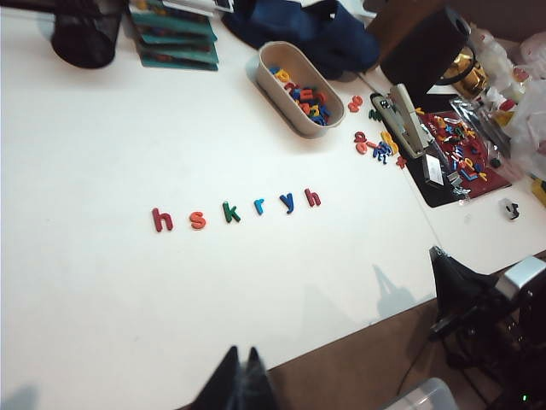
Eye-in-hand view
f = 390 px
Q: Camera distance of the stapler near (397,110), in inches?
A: It's roughly 33.2 inches from the lens.
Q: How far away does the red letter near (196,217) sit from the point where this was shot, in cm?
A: Somewhere near 52.1 centimetres.
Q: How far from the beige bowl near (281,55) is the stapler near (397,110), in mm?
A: My estimate is 287 millimetres.
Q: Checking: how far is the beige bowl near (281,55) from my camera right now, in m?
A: Looks like 0.725 metres.
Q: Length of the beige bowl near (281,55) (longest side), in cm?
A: Somewhere around 18.6 centimetres.
